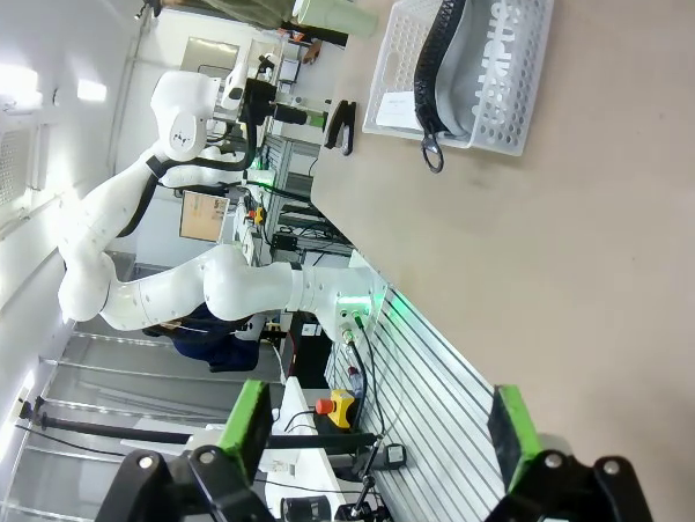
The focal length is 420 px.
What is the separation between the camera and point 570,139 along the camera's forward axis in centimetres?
33.5

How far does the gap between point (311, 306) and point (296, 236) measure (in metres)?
1.738

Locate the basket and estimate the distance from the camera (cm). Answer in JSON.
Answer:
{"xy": [524, 71], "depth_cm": 36.6}

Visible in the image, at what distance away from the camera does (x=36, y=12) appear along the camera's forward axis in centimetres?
182.2

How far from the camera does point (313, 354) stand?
2.260 metres

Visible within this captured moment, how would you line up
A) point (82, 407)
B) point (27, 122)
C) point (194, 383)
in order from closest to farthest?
point (27, 122) < point (82, 407) < point (194, 383)

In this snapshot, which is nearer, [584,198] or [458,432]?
[584,198]

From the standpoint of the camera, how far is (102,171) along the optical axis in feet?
12.706

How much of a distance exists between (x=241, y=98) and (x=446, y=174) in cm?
44.4

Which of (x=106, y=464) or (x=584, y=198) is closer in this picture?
(x=584, y=198)

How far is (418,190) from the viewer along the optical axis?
587 mm

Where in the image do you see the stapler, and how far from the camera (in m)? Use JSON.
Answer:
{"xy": [342, 125], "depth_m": 0.909}

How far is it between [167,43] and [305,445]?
185.96 inches

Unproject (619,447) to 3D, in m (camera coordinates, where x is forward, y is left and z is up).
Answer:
(0.250, -0.208, -0.143)

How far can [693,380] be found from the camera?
20.5cm

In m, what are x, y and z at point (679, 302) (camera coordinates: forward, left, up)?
(0.226, -0.232, -0.029)

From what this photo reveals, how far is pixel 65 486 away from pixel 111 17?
160.20 inches

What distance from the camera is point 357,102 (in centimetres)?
84.6

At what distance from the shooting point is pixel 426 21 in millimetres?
567
